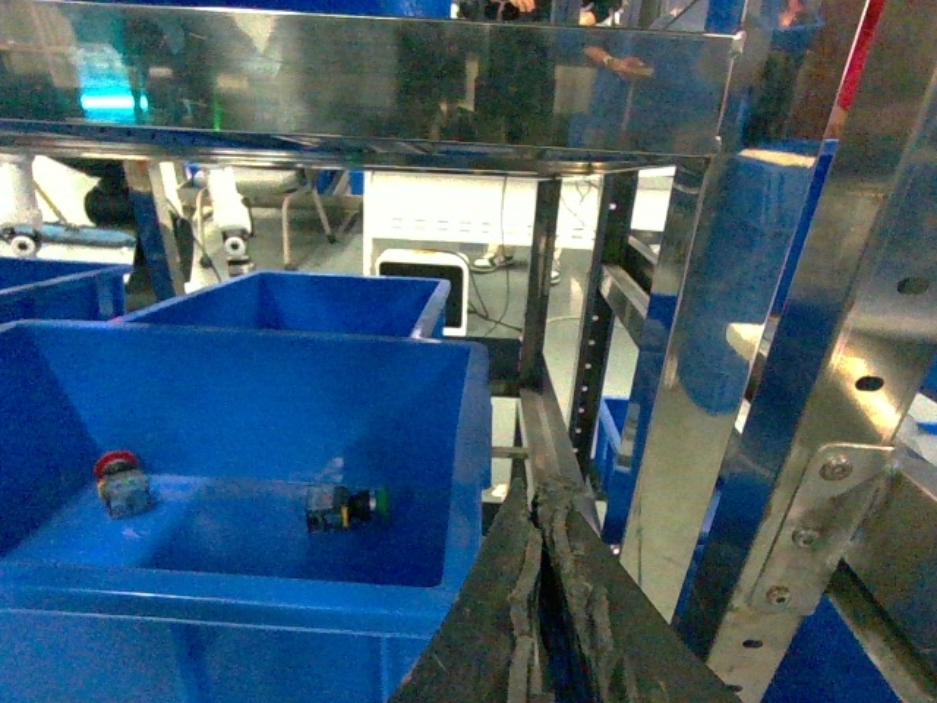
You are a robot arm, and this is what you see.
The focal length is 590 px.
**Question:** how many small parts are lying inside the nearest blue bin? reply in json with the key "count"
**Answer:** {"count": 2}

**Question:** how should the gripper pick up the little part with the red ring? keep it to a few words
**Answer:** grip its sides gently from above

**Question:** how far to the steel shelf post at pixel (798, 324) from the fingertips
Tell me briefly.
**Answer:** Around 241 mm, I'd say.

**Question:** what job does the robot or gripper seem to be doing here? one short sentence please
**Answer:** it seems to be picking or placing small parts in a blue bin on a metal rack.

